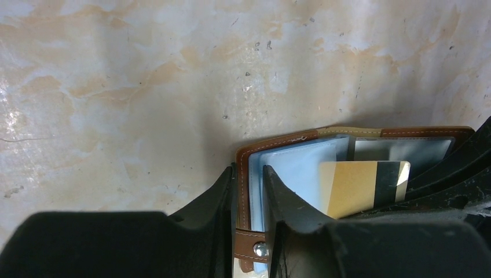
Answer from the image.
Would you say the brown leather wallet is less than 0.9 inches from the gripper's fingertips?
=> No
